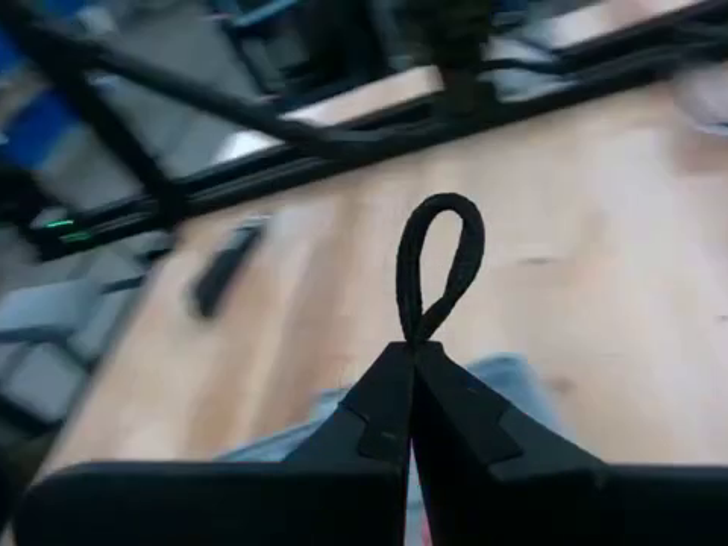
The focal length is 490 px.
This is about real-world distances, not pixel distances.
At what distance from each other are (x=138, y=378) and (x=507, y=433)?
43.0 cm

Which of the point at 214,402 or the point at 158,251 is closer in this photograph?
the point at 214,402

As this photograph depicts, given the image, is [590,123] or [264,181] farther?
[264,181]

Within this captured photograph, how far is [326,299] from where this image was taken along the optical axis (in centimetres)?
39.8

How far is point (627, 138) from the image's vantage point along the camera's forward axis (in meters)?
0.385

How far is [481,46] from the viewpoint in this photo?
41.4cm

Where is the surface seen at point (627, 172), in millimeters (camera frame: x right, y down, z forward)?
(192, -74, 361)

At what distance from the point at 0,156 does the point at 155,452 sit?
0.450m

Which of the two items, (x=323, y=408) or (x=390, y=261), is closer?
(x=323, y=408)

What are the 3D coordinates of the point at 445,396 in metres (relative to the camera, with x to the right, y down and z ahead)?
(0.013, 0.019, 0.077)

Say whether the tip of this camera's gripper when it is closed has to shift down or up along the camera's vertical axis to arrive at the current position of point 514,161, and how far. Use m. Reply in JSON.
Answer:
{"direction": "up", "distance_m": 0.115}

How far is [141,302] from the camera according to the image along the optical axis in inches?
20.37

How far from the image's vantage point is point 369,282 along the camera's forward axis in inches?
15.44

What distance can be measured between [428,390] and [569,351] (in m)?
0.229

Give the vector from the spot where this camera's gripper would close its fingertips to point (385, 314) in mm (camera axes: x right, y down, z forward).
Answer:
(6, 11, 252)

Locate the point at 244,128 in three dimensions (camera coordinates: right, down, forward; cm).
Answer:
(-12.3, -15.0, 50.9)

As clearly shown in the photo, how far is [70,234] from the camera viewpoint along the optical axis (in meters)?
0.622

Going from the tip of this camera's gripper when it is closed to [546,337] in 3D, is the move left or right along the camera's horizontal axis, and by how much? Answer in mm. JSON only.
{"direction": "right", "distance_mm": 99}

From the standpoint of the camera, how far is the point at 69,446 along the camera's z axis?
1.330 feet

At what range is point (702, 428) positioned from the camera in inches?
9.00

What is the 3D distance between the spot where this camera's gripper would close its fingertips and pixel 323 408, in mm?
230

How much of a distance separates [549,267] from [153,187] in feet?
1.454

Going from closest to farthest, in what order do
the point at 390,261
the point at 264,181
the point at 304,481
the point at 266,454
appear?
the point at 304,481 → the point at 266,454 → the point at 390,261 → the point at 264,181

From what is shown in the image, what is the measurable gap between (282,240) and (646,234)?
0.313m

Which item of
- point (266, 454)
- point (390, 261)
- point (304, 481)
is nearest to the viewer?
point (304, 481)

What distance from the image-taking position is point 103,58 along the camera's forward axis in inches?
18.16

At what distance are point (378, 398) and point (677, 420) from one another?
223 millimetres
